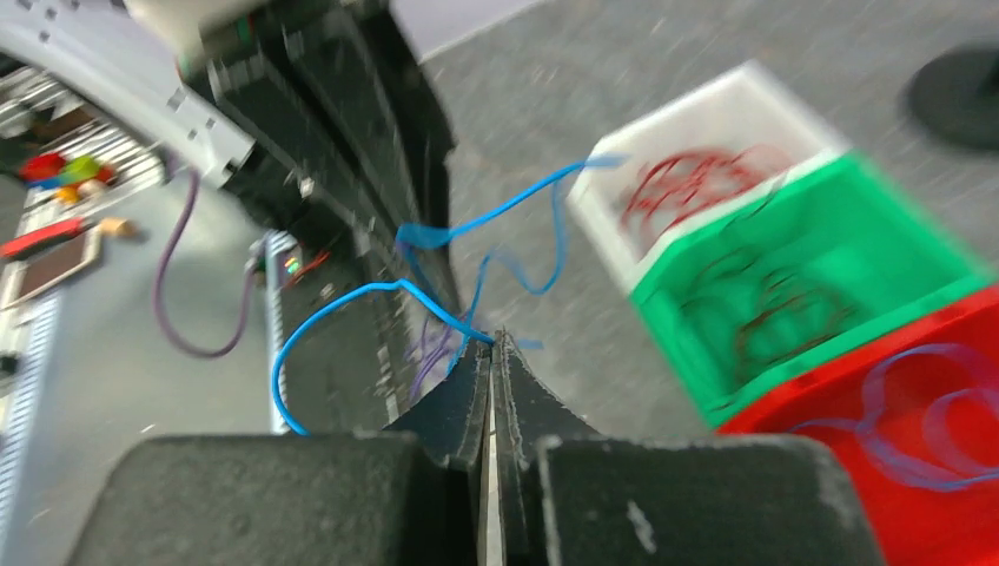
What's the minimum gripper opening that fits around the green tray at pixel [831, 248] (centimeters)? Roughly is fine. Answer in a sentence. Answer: From the image, the width of the green tray at pixel [831, 248] is estimated at 12 centimeters.
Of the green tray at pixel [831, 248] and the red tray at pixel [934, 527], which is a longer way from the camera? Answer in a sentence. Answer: In terms of distance to the camera, between the green tray at pixel [831, 248] and the red tray at pixel [934, 527] the larger belongs to the green tray.
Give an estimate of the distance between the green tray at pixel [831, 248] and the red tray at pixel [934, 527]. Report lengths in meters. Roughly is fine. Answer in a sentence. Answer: The distance separating the green tray at pixel [831, 248] and the red tray at pixel [934, 527] is roughly 0.20 meters.
